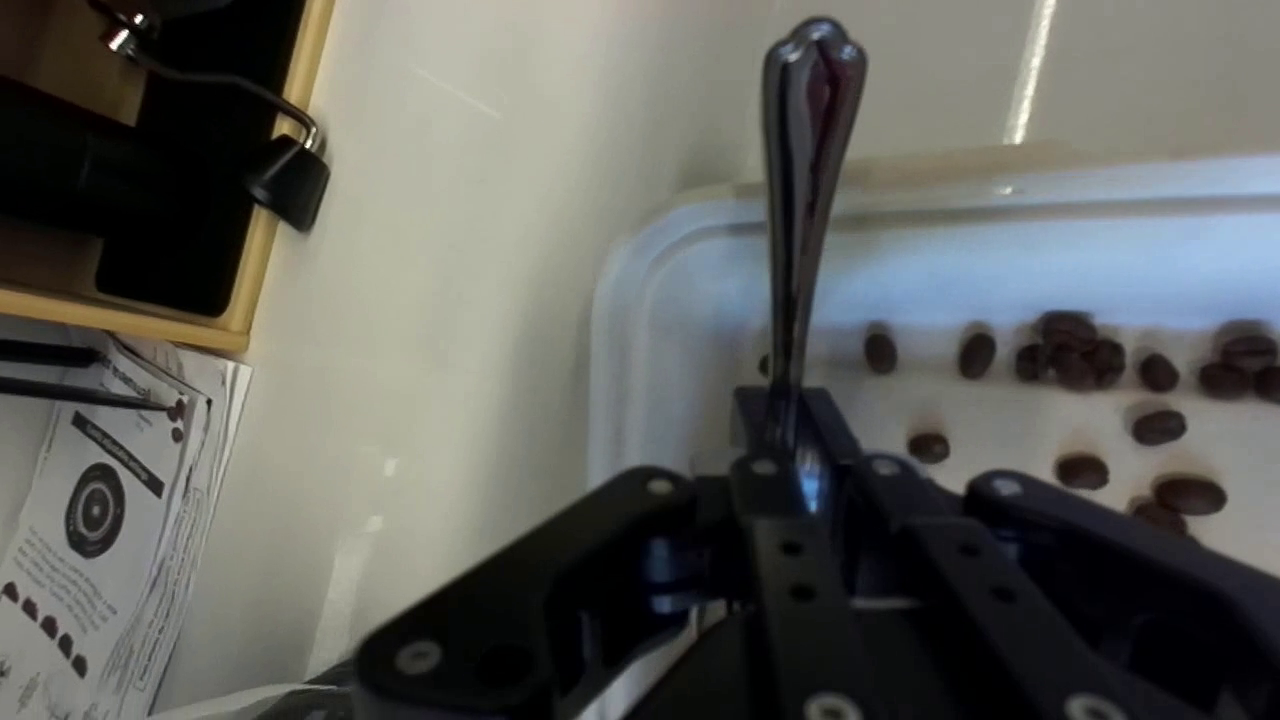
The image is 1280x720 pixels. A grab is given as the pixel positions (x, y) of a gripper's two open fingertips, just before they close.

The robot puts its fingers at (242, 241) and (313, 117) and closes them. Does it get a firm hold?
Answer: No

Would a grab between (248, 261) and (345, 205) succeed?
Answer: No

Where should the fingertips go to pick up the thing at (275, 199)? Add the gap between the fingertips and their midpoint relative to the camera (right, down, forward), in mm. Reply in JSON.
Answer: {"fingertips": [[229, 174], [329, 186]], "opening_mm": 61, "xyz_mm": [-153, -76, 306]}

